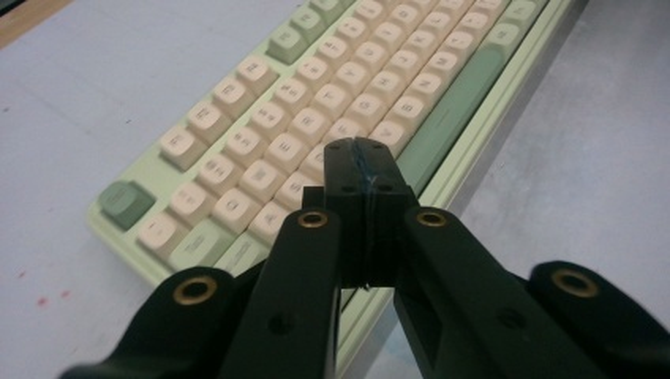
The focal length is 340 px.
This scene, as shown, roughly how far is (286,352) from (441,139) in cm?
13.6

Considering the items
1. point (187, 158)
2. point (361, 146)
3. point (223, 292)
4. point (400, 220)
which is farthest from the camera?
point (187, 158)

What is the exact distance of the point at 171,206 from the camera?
154mm

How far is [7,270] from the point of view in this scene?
0.19 meters

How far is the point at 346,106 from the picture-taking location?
0.18 m

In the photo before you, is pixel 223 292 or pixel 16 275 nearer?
pixel 223 292

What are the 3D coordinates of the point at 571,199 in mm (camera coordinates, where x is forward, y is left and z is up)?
(170, -118, -5)

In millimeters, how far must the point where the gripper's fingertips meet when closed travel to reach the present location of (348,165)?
5

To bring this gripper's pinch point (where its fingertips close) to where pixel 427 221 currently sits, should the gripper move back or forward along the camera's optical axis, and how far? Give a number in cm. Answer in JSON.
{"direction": "back", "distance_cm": 2.6}

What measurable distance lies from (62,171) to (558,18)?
32.4 cm

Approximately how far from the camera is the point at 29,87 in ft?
0.86

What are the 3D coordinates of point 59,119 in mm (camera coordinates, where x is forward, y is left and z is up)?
(243, 197, 51)

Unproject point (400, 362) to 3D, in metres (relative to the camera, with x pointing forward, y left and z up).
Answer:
(0.145, -0.028, -0.073)

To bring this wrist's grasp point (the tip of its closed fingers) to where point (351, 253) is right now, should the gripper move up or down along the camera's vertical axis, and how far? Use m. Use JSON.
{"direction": "down", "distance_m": 0.021}

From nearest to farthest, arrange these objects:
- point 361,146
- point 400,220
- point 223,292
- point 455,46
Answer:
1. point 223,292
2. point 400,220
3. point 361,146
4. point 455,46

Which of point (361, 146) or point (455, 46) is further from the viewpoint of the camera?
point (455, 46)

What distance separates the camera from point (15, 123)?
0.805ft

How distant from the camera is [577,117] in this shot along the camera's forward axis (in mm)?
193

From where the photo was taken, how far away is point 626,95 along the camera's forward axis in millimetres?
196

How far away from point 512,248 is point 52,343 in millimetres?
227

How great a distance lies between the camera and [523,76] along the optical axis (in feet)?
0.62

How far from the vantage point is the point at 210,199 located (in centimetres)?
15.8

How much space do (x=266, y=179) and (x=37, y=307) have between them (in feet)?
0.46

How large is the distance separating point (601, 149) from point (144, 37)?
1.081ft

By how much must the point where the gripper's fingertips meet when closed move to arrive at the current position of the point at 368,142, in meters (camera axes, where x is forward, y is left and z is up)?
(0.015, -0.007, 0.012)

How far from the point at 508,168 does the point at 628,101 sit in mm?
85

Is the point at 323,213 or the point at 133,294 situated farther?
the point at 133,294
